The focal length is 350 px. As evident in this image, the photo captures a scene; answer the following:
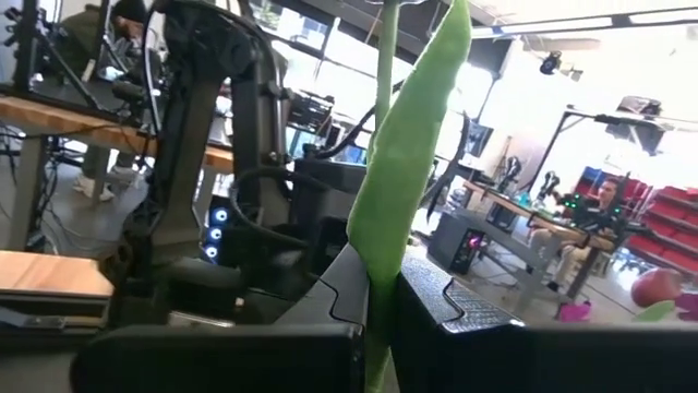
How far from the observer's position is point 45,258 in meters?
0.504

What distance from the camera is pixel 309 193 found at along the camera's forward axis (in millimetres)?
265

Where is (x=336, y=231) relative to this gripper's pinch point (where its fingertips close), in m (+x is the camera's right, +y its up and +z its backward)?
(-0.018, -0.009, -0.140)

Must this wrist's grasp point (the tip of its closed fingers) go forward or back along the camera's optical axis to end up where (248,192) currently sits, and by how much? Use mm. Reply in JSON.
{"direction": "forward", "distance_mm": 194}

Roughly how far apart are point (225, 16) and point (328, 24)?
497.9cm

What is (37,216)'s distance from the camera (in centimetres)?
133.1

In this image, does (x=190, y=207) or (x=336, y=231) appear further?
(x=190, y=207)

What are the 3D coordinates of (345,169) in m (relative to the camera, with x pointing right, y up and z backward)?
(-0.001, 0.017, -0.259)

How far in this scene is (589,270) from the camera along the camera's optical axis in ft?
9.821

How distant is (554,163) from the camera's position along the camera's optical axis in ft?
12.245

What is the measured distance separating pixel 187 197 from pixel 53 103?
1.303 meters

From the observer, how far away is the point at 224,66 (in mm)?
327

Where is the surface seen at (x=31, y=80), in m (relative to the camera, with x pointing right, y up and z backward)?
(-1.187, 0.422, -1.317)

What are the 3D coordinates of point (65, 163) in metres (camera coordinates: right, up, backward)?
(-2.167, 0.228, -2.702)

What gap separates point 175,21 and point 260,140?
0.143 meters

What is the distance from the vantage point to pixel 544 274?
2920 millimetres

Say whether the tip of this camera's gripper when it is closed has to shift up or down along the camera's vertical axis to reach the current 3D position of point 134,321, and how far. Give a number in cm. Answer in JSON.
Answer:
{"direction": "down", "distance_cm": 12.9}

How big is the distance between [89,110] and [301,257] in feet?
4.724

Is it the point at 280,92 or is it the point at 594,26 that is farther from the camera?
the point at 594,26

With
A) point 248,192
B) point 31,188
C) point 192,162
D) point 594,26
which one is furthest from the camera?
point 594,26

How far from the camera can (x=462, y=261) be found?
340.0 centimetres

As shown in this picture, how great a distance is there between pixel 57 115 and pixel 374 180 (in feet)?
5.029

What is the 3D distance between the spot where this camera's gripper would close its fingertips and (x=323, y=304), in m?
0.047

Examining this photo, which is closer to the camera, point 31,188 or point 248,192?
point 248,192

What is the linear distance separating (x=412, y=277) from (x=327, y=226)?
179 mm

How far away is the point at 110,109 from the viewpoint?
1.329 meters

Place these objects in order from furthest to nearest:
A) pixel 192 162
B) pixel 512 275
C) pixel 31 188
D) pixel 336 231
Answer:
pixel 512 275, pixel 31 188, pixel 192 162, pixel 336 231
